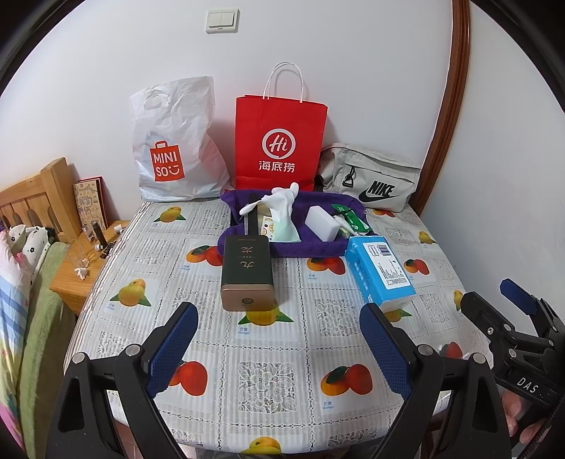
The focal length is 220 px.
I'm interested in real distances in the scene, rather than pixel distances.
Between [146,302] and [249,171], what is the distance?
420 mm

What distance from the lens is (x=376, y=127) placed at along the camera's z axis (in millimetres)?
599

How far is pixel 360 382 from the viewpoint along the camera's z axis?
267 millimetres

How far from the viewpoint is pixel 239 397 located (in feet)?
0.786

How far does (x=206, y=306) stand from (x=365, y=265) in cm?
28.8

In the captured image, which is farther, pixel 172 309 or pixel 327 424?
pixel 172 309

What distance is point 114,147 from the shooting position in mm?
540

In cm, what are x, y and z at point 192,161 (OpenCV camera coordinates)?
(-19.9, -19.2, 44.7)

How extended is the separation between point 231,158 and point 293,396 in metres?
0.633

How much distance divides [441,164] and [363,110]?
384 mm

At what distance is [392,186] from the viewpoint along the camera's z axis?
0.586 m

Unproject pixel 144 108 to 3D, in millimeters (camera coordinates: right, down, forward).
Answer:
(-301, -307, 347)

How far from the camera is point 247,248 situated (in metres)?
0.362

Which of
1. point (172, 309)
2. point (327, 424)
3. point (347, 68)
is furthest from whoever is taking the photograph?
point (347, 68)

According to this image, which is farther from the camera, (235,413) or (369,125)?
(369,125)

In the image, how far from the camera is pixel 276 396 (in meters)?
0.247

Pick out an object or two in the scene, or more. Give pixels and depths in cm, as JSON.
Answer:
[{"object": "purple tray", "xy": [311, 249], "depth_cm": 43.1}, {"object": "tissue pack", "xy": [380, 270], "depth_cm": 36.5}, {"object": "dark box", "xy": [247, 272], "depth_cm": 32.6}]

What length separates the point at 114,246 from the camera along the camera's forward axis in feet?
1.317
